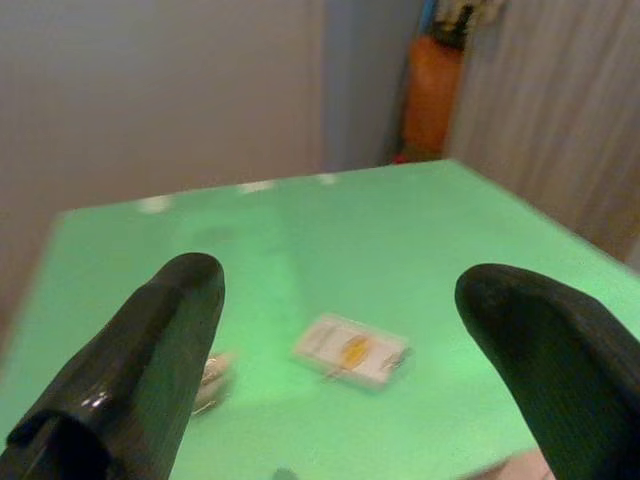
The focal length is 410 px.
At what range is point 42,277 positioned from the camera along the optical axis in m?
0.40

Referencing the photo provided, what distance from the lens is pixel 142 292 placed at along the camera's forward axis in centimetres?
7.8

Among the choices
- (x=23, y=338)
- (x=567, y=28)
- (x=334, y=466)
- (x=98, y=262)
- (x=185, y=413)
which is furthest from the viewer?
(x=567, y=28)

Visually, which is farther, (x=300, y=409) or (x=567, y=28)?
(x=567, y=28)

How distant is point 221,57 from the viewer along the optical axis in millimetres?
862

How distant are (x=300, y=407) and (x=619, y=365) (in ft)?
0.85

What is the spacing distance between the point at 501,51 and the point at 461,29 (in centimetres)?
21.1

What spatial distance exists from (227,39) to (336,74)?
29.1 centimetres

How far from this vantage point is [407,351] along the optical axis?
1.089ft

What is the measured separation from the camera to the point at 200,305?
84 millimetres

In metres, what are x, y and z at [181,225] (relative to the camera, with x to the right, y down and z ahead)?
(-0.168, -0.016, 0.488)

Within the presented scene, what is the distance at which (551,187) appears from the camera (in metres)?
0.88

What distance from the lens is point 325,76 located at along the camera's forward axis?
1008 millimetres

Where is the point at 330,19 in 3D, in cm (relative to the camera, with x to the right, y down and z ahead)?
(2.0, -51.0, 94.1)

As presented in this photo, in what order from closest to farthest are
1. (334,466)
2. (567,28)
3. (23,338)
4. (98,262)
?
1. (334,466)
2. (23,338)
3. (98,262)
4. (567,28)

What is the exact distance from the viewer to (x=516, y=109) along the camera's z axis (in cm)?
87.7

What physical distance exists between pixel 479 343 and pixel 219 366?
0.24 metres

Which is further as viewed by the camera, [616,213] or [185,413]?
[616,213]

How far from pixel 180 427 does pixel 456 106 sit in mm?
1020

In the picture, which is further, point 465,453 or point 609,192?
point 609,192

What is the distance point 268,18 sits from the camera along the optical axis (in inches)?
34.30

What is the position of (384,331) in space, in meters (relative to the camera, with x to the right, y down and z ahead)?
(0.054, 0.080, 0.355)

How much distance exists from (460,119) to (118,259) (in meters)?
0.83
